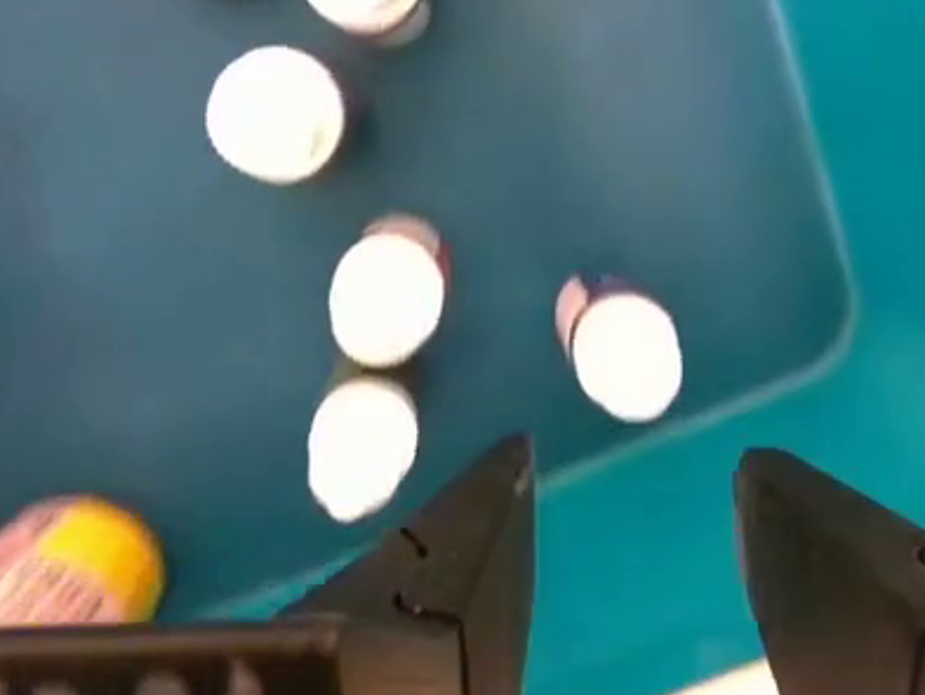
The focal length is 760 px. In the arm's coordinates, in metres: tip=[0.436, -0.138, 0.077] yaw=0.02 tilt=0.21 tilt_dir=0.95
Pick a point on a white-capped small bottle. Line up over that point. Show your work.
White-capped small bottle: at (624, 349)
Spot straight below the gripper: (624, 433)
Offset right in the picture ≈ 0.000 m
Offset up in the picture ≈ 0.014 m
Picture right, in the arm's axes = (cos(yaw), sin(yaw)) = (cos(0.02), sin(0.02)) = (1.000, 0.020)
Picture up, in the arm's axes = (-sin(yaw), cos(yaw)) = (-0.020, 1.000)
Move = offset right × picture right + offset up × picture up = 0.000 × (1.000, 0.020) + 0.014 × (-0.020, 1.000) = (0.000, 0.014) m
Goal = tip + move = (0.436, -0.138) + (0.000, 0.014) = (0.436, -0.124) m
Distance to move = √(0.000² + 0.014²) = 0.014 m
Lined up to begin with (within 0.02 m)? 0.014 < 0.02, so yes
